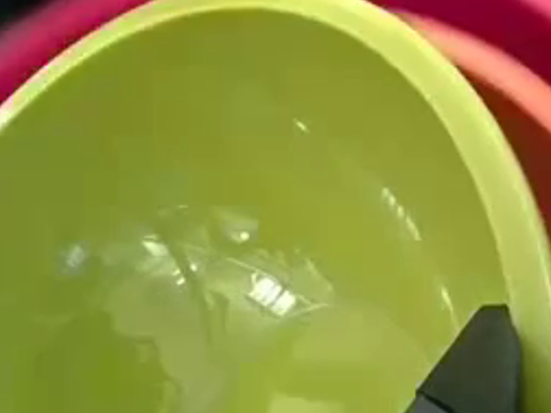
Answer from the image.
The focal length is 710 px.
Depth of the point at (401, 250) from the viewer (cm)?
16 cm.
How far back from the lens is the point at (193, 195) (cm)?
19 cm.
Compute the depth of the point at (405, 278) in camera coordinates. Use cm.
16 cm.
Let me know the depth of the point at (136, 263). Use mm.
199 mm.
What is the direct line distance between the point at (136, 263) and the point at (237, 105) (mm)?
55 mm.
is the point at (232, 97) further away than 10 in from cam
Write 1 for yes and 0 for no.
0
